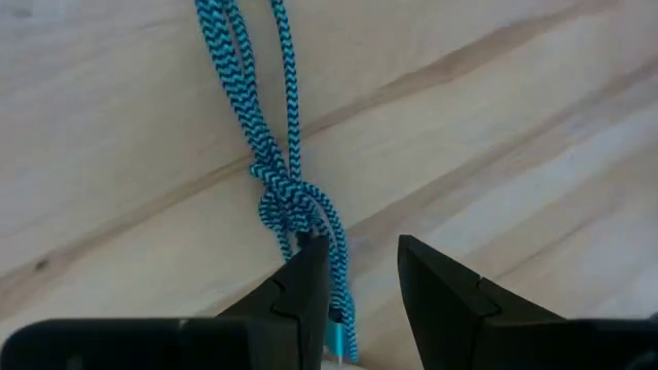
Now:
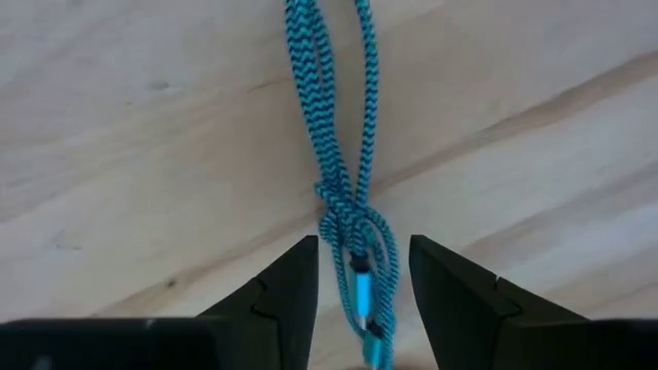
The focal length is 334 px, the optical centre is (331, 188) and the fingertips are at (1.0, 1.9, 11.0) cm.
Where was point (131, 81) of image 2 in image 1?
out of view
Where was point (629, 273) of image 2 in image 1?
[532, 235]
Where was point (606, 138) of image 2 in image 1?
[495, 99]
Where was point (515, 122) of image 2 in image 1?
[413, 79]
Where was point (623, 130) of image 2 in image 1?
[508, 91]
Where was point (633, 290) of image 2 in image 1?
[536, 252]
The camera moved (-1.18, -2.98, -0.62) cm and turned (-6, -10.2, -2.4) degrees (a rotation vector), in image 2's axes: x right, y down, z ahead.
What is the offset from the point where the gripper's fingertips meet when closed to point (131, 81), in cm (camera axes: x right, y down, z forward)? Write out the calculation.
Match in image 1: out of view, so can't triangulate
Depth ≈ 10.5 cm
Right of the camera = (x − centre x) × depth / focal length = (131 − 331) × 10.5 / 334 = -6.3 cm
Down from the camera = (y − centre y) × depth / focal length = (81 − 188) × 10.5 / 334 = -3.4 cm
From the fingertips = (right, down, depth) − fingertips = (-6.3, -3.4, 10.5) − (1.0, 1.9, 11.0) = (-7.3, -5.3, -0.5) cm
Would the fingertips close on that exact spot? no
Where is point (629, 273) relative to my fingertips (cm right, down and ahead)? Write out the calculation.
Match in image 1: (532, 235)
Lens distortion: small
With the camera's turn undone = (532, 235) rotated by (6, 10.2, 2.4) degrees = (619, 214)
Parallax in y = 214 − 273 = -59 px
Pixels from centre = 214 − 188 = 26 px
Depth = (focal length × move down − pixels from centre × move ahead) / parallax = (334 × (-2.98) − 26 × (-0.62)) / (-59) = (-995.32 − (-16.12)) / (-59) = -979.2 / (-59) = 16.6 cm
Right of the camera ≈ 15.0 cm
Down from the camera ≈ 4.3 cm
From the fingertips = (right, down, depth) − fingertips = (15.0, 4.3, 16.6) − (1.0, 1.9, 11.0) = (14.0, 2.4, 5.6) cm
Would the fingertips close on that exact spot? no
